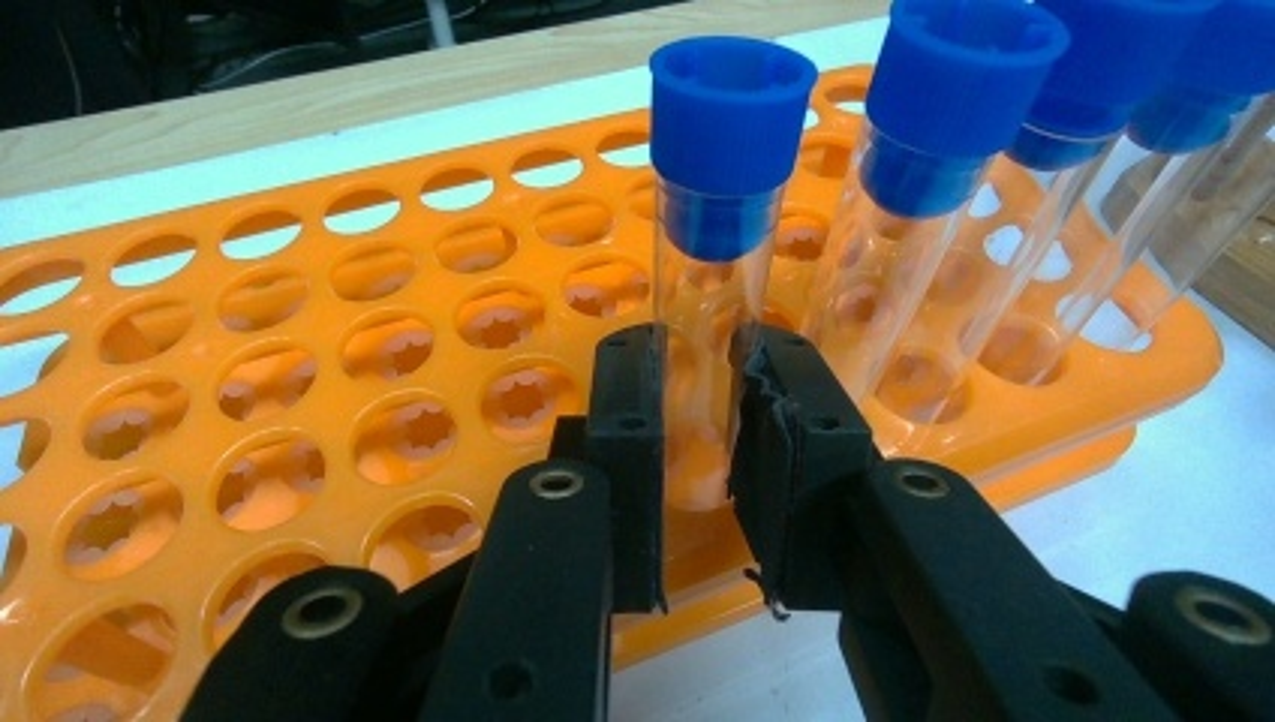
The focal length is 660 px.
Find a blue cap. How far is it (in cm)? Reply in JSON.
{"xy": [972, 52], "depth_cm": 5.8}
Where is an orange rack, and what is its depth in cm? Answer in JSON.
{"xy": [308, 344], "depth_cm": 12.7}
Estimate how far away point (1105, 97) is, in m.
0.070
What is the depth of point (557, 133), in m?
0.171
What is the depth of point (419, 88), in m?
0.320
